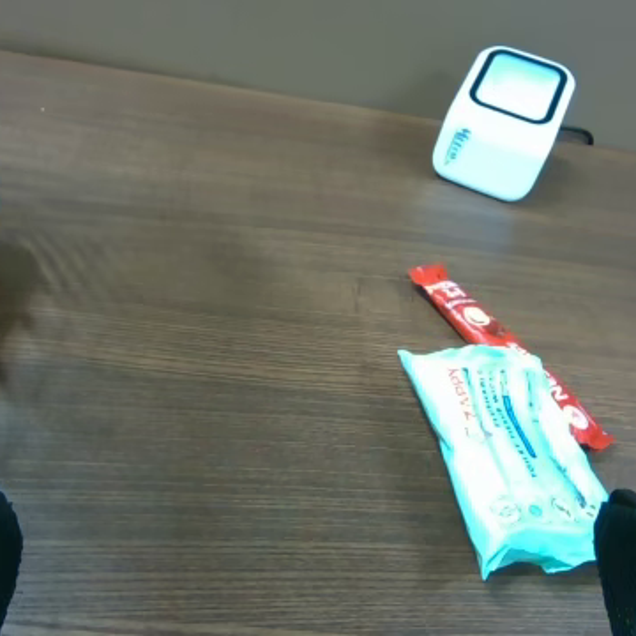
What's the biggest dimension of the pale blue packet at x=530, y=493? Give it in cm.
approx. 11.6 centimetres

If you stretched a string from the red stick pack at x=479, y=327 straight to the pale blue packet at x=530, y=493, how long would it be? Give it in cm.
approx. 12.1 centimetres

